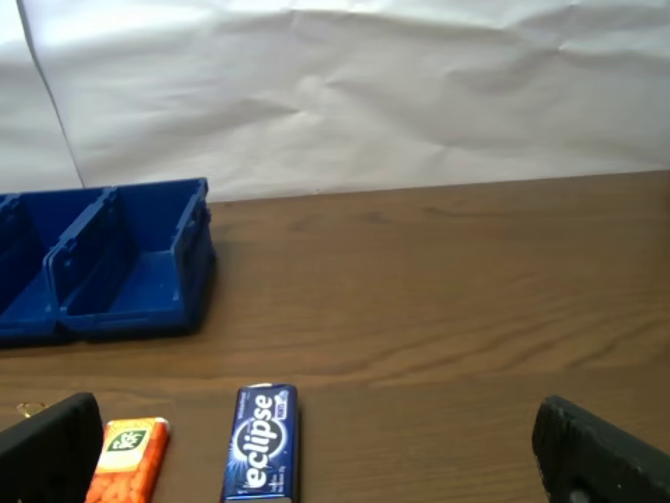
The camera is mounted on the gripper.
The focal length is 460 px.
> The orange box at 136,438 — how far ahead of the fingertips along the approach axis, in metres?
~0.115 metres
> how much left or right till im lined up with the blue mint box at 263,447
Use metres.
Left: 0.035 metres
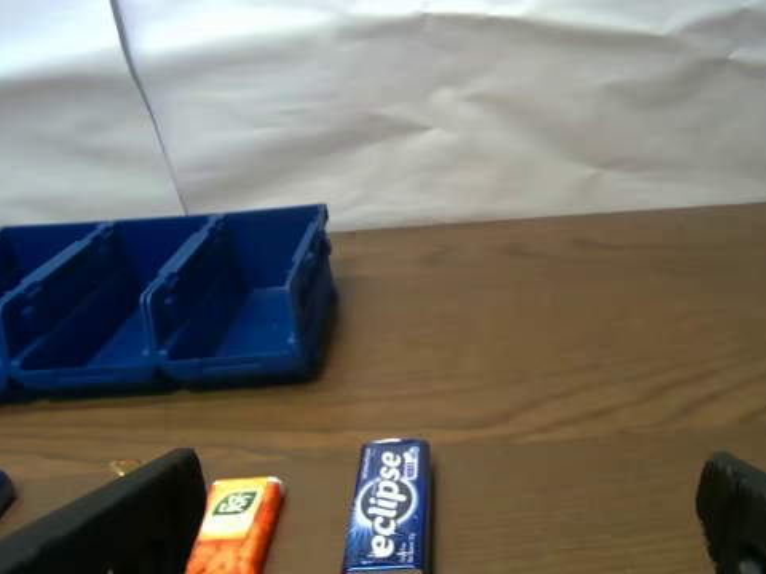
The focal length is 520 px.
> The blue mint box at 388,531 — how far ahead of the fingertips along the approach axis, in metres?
~0.091 metres
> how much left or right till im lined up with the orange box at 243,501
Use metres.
Left: 0.115 metres
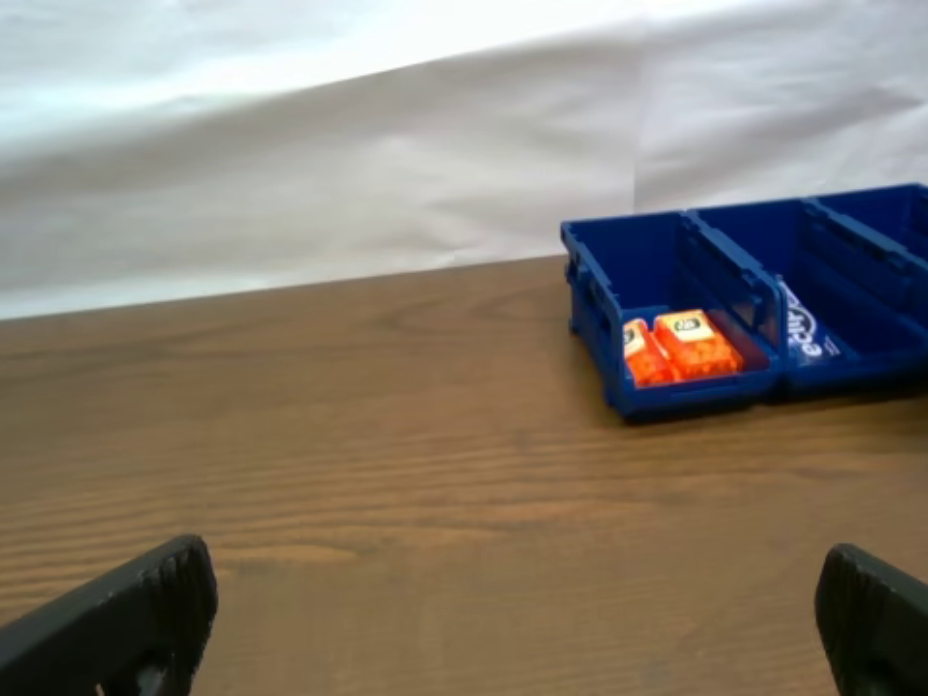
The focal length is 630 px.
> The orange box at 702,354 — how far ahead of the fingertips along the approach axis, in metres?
~0.291 metres
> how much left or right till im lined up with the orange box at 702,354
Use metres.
Right: 0.108 metres
